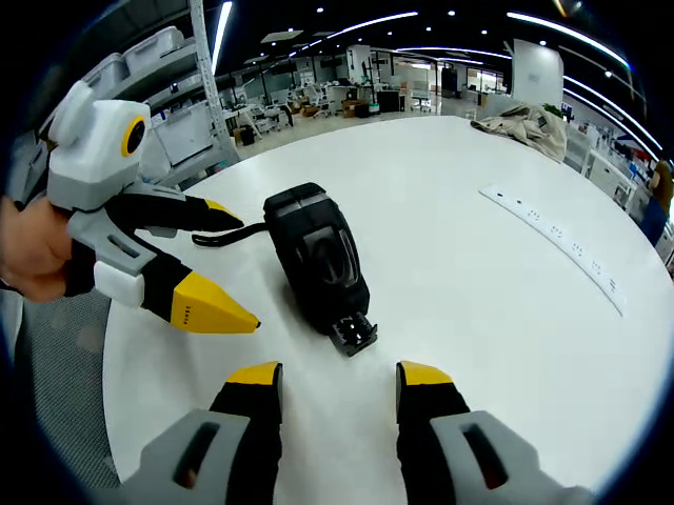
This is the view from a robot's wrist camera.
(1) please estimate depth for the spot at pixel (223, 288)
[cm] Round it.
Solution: ~20 cm
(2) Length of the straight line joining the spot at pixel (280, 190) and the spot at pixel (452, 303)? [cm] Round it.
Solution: ~28 cm
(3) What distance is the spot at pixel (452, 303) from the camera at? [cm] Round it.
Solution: ~16 cm
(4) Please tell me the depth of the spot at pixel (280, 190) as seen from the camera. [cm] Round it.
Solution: ~33 cm
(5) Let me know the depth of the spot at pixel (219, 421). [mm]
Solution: ~52 mm
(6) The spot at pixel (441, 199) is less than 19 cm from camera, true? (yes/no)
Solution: No
